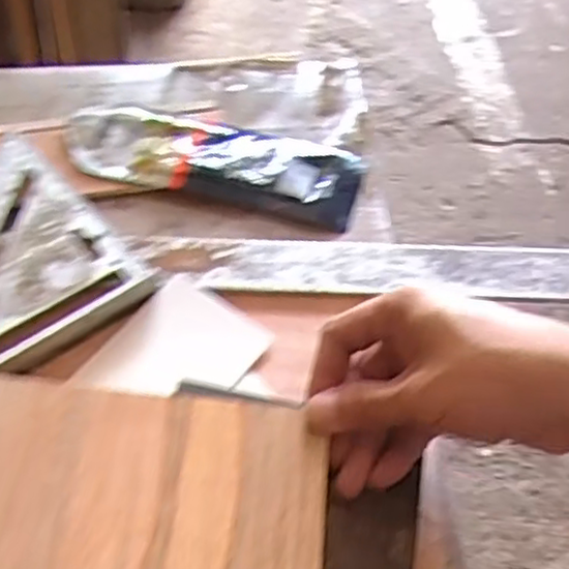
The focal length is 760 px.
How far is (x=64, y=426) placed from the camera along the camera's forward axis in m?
0.352

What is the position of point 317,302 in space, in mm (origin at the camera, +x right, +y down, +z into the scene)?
(19, 10, 439)

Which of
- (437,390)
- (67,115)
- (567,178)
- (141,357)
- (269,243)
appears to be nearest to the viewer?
(437,390)

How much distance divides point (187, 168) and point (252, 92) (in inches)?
3.98

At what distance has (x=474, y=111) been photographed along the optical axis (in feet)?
5.766

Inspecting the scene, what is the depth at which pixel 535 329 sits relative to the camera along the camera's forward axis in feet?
1.052

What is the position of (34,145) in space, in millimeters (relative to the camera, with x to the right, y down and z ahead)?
(-173, -96, 510)

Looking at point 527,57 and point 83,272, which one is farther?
point 527,57

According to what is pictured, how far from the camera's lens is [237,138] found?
1.701ft

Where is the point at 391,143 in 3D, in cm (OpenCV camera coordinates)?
(23.5, -31.1, 167.0)

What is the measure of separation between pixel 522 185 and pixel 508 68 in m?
0.404

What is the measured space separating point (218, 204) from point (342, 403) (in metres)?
0.190

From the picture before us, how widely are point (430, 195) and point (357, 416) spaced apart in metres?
1.302

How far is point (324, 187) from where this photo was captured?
1.636 feet

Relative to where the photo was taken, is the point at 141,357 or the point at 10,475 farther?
the point at 141,357

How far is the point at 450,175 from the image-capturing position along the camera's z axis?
1649 millimetres

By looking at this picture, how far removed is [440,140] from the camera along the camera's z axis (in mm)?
1708

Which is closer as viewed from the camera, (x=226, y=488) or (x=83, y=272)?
(x=226, y=488)

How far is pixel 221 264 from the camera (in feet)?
1.473

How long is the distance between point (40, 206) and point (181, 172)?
94 millimetres

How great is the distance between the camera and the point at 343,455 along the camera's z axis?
0.358 metres

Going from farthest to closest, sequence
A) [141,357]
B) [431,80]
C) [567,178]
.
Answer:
1. [431,80]
2. [567,178]
3. [141,357]

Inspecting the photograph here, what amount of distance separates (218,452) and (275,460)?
26mm
